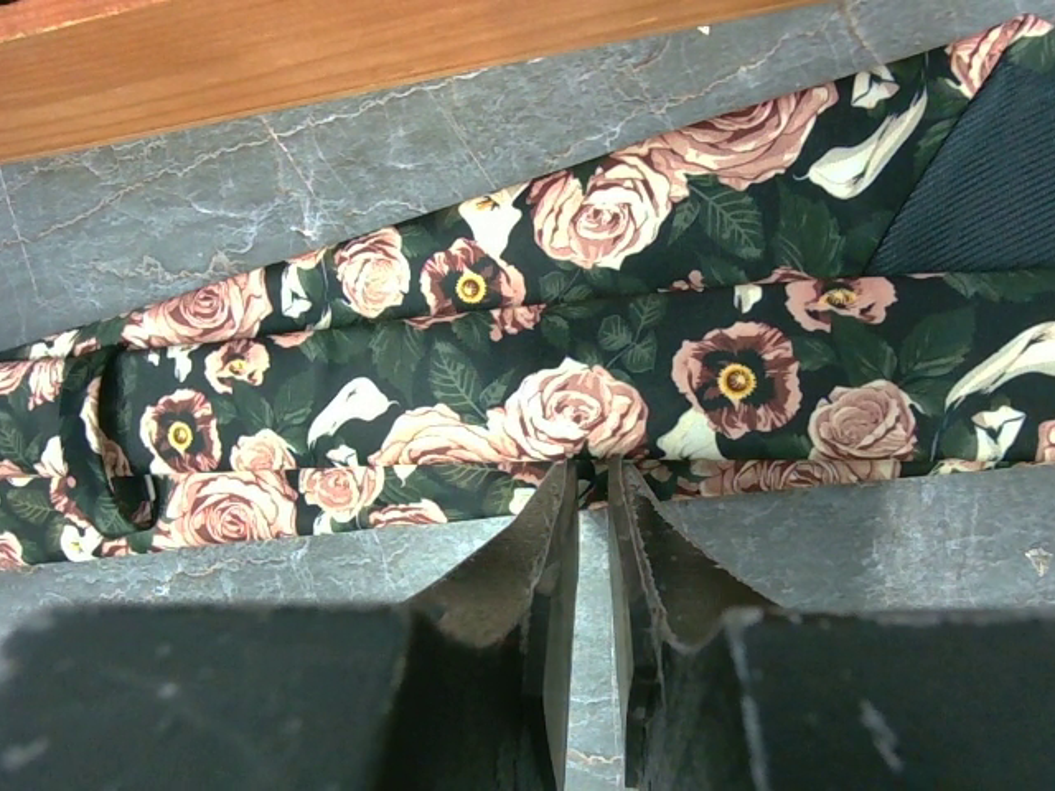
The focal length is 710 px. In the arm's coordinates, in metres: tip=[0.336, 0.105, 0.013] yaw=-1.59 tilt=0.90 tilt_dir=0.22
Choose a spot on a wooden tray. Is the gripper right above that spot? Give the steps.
Wooden tray: at (42, 78)
Where the gripper would land: (592, 477)
Error right in the image: about -0.114 m
Error up in the image: about 0.085 m
Image right, in the arm's axes = (cos(yaw), sin(yaw)) = (cos(-1.59), sin(-1.59)) = (-0.019, -1.000)
Image up, in the arm's axes = (-sin(yaw), cos(yaw)) = (1.000, -0.019)
Move = error right * image right + error up * image up = -0.114 * (-0.019, -1.000) + 0.085 * (1.000, -0.019) = (0.087, 0.112) m
Goal = tip + move = (0.336, 0.105) + (0.087, 0.112) = (0.423, 0.217) m
Distance to move = sqrt(0.087^2 + 0.112^2) = 0.142 m
Lined up (within 0.02 m)? 0.142 >= 0.02, so no
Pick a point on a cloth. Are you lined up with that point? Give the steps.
Cloth: at (940, 267)
Where the gripper would land: (592, 477)
Error right in the image: about 0.066 m
Error up in the image: about 0.041 m
Image right, in the arm's axes = (cos(yaw), sin(yaw)) = (cos(-1.59), sin(-1.59)) = (-0.019, -1.000)
Image up, in the arm's axes = (-sin(yaw), cos(yaw)) = (1.000, -0.019)
Move = error right * image right + error up * image up = 0.066 * (-0.019, -1.000) + 0.041 * (1.000, -0.019) = (0.040, -0.067) m
Goal = tip + move = (0.336, 0.105) + (0.040, -0.067) = (0.376, 0.038) m
Distance to move = sqrt(0.040^2 + (-0.067)^2) = 0.078 m
Lined up (within 0.02 m)? 0.078 >= 0.02, so no
